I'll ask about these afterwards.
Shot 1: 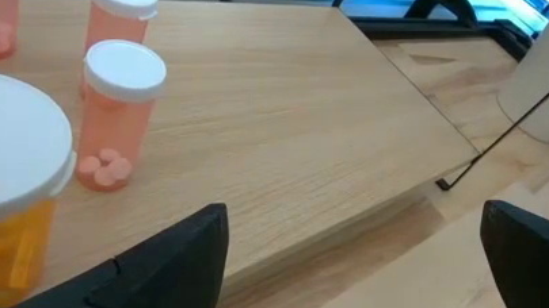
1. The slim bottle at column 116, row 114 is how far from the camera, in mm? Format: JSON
{"result_mm": 161}
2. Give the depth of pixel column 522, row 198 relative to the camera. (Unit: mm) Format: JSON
{"result_mm": 405}
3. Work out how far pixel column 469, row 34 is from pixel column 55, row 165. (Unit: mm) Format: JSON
{"result_mm": 722}
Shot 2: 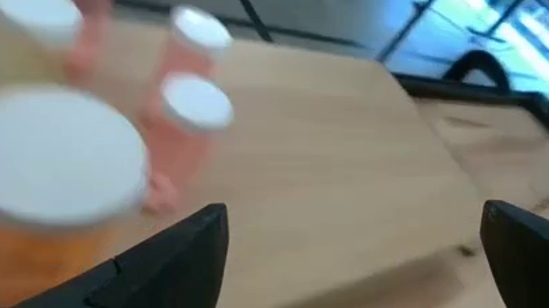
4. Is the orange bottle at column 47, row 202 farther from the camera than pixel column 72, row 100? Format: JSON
{"result": false}
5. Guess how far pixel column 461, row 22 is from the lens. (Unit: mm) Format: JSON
{"result_mm": 3707}
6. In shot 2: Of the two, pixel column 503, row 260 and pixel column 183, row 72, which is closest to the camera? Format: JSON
{"result": "pixel column 503, row 260"}
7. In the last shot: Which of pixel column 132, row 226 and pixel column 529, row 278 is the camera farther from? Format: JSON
{"result": "pixel column 132, row 226"}
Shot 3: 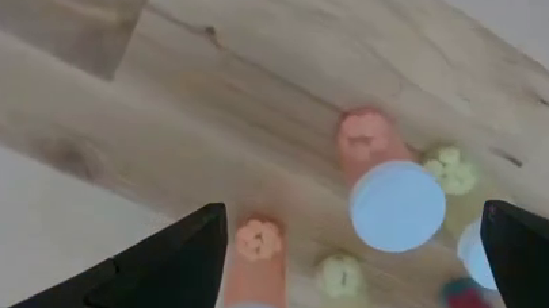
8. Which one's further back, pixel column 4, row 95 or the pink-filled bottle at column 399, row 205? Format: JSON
{"result": "pixel column 4, row 95"}
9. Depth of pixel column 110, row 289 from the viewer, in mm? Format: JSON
{"result_mm": 67}
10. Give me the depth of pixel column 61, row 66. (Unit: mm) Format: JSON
{"result_mm": 170}
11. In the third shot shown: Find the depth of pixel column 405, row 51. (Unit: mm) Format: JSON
{"result_mm": 163}
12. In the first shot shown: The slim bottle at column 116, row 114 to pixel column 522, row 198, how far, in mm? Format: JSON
{"result_mm": 389}
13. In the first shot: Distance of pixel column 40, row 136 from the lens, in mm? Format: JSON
{"result_mm": 110}
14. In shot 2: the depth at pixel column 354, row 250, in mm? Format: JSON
{"result_mm": 243}
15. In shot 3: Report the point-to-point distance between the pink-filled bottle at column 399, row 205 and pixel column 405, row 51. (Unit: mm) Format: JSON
{"result_mm": 70}
